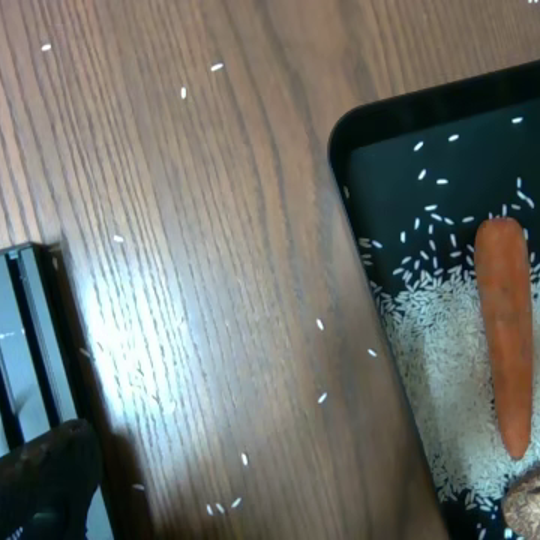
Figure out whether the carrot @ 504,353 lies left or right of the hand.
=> right
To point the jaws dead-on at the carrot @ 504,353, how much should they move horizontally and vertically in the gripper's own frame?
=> 10 centimeters right, then 9 centimeters down
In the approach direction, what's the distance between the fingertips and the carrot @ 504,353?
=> 15 centimeters
